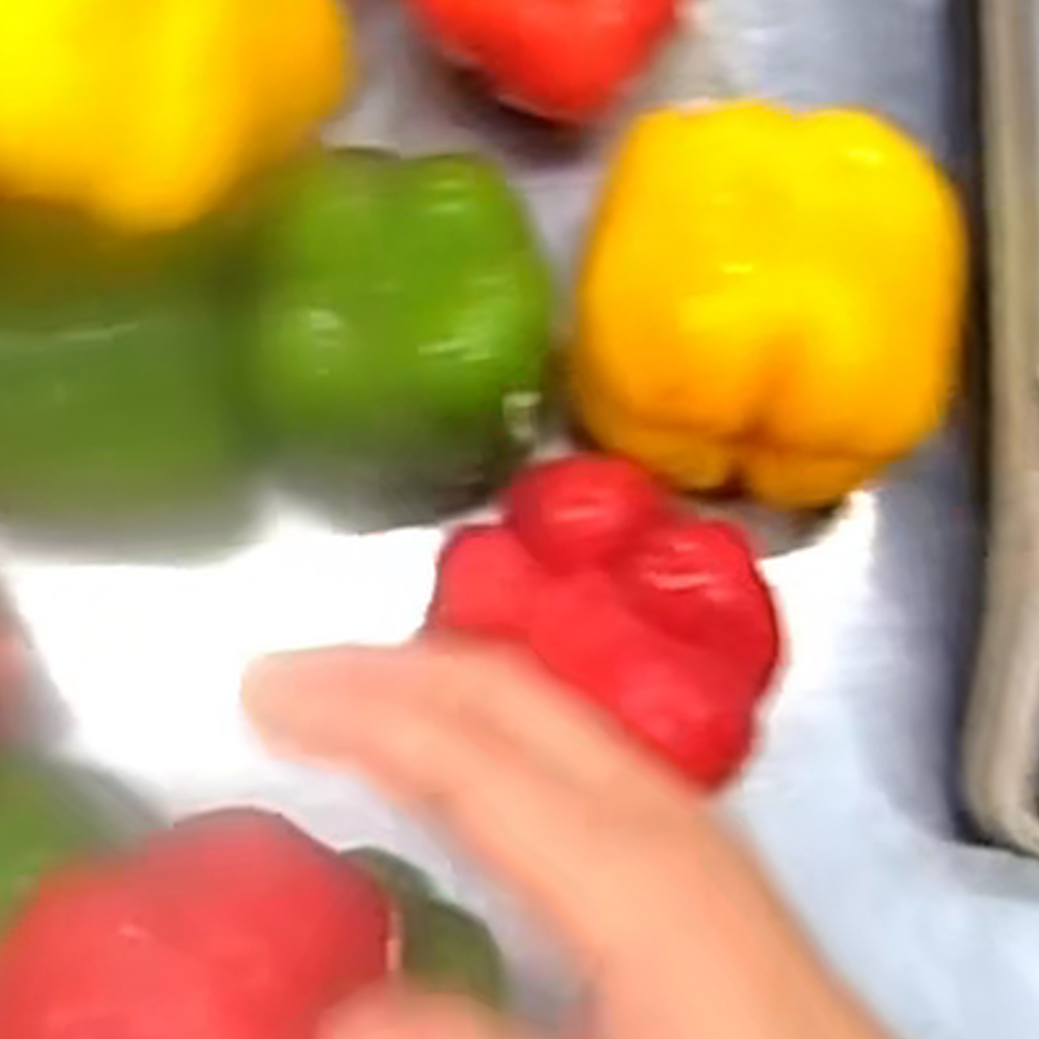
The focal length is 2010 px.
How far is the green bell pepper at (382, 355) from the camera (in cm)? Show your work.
Endpoints: (401, 154), (401, 518)
Physical size ≈ 9.9 cm
Apparent size = 518 - 154 = 364 px
Distance from the camera = focal length · physical size / apparent size = 2010 · 9.9 / 364 = 54.7 cm
